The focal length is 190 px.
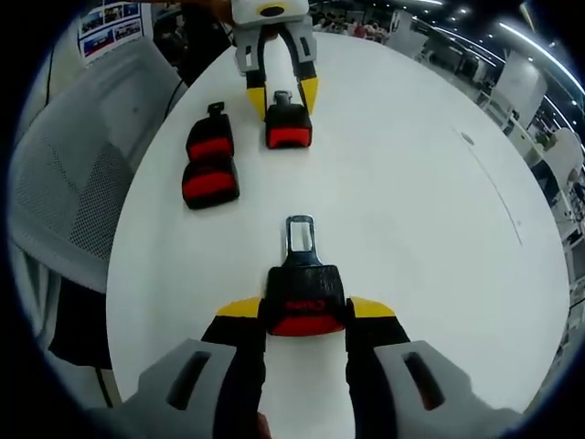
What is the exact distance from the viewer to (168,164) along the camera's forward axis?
0.658ft

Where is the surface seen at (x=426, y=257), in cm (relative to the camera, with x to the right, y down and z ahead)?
(13.2, 3.8, 16.5)

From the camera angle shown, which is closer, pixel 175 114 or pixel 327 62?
pixel 175 114

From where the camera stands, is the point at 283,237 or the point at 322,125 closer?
the point at 283,237

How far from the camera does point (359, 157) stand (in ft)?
0.744

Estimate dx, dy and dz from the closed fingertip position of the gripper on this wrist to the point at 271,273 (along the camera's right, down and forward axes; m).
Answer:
(-0.022, -0.025, 0.004)

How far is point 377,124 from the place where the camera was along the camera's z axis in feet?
0.859

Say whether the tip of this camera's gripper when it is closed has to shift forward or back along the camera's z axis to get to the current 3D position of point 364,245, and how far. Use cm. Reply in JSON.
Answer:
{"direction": "forward", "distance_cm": 4.1}

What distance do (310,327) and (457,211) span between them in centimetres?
24.8

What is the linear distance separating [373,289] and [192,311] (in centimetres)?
14.9

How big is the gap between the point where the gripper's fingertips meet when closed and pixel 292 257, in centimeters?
4.0

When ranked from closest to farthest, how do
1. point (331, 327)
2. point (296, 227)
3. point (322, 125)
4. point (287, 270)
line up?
point (331, 327)
point (287, 270)
point (296, 227)
point (322, 125)

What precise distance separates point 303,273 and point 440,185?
242 millimetres

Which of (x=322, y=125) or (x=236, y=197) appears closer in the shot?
(x=236, y=197)

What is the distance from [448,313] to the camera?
0.134 meters

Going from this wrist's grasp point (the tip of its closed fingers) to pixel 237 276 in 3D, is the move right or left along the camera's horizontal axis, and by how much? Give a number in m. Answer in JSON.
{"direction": "left", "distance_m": 0.052}

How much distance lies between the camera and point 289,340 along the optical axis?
123 mm

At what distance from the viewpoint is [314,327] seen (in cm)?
10.7

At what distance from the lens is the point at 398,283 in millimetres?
150

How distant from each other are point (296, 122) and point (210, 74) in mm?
382

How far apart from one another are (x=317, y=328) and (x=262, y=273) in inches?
2.46

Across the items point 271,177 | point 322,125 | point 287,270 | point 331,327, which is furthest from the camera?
point 322,125

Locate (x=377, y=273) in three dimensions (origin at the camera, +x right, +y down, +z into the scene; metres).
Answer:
(0.069, 0.047, 0.154)

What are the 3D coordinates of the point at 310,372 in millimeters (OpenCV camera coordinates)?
(9, 112, 110)

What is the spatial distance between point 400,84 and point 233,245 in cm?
52.9

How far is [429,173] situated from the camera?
0.231 meters

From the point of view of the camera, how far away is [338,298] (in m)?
0.113
